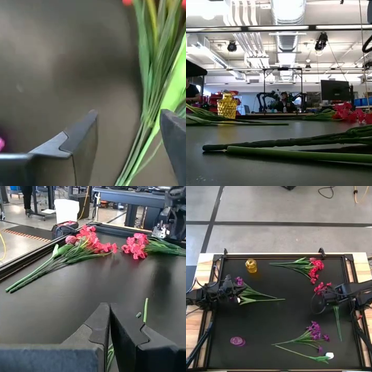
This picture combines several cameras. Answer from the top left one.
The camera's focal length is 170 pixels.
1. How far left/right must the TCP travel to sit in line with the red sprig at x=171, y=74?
Around 4.2 cm right.
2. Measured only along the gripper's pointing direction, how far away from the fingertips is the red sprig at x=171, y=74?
6.3 cm ahead.
